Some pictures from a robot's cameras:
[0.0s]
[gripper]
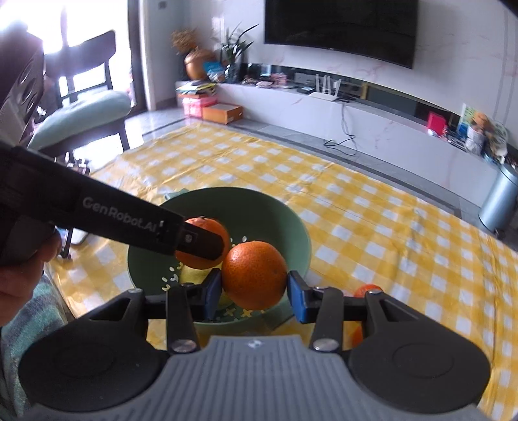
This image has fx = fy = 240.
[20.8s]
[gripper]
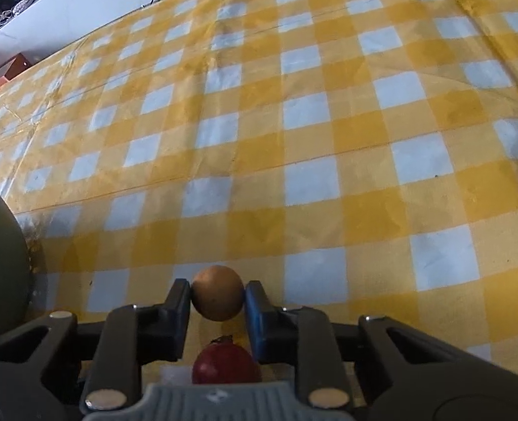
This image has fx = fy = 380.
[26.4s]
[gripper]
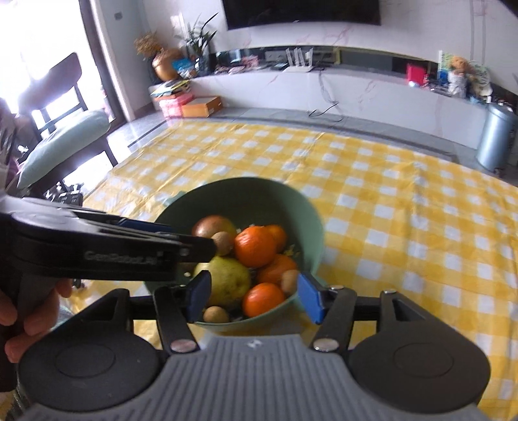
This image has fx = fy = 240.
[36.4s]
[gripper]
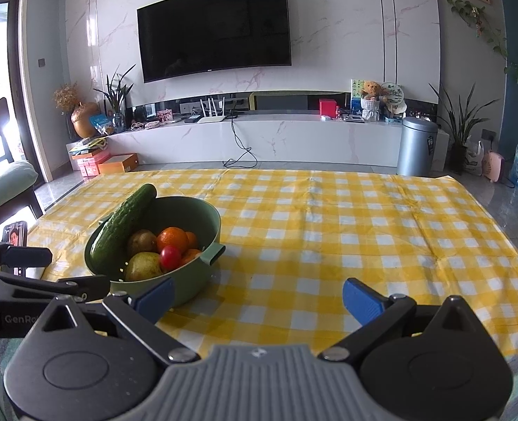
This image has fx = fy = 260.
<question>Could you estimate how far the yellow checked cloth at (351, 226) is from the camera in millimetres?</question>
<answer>Approximately 443mm.</answer>
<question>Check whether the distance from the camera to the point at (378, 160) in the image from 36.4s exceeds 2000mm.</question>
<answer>No.</answer>
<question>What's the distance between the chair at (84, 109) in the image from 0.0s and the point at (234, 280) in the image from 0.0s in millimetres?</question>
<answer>I get 978mm.</answer>
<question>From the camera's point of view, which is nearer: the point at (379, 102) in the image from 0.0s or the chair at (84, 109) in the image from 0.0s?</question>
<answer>Pretty sure it's the chair at (84, 109) in the image from 0.0s.</answer>
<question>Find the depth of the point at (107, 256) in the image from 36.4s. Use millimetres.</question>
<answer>Around 300mm.</answer>
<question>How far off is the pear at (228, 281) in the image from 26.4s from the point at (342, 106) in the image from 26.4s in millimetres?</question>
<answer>I'd say 1618mm.</answer>
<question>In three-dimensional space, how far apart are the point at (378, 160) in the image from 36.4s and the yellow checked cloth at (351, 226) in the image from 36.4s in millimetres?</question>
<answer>1480mm or so.</answer>
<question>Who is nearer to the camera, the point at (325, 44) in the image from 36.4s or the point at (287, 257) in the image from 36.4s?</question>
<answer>Looks like the point at (287, 257) in the image from 36.4s.</answer>
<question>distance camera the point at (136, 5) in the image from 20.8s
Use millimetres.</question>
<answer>That's 1484mm.</answer>
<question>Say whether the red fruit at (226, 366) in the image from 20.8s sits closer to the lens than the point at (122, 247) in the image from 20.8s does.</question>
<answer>Yes.</answer>
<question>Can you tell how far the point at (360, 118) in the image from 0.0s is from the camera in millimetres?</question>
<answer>The point at (360, 118) in the image from 0.0s sits about 1450mm away.</answer>
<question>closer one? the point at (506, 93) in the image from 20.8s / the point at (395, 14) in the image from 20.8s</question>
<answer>The point at (506, 93) in the image from 20.8s sits closer.</answer>
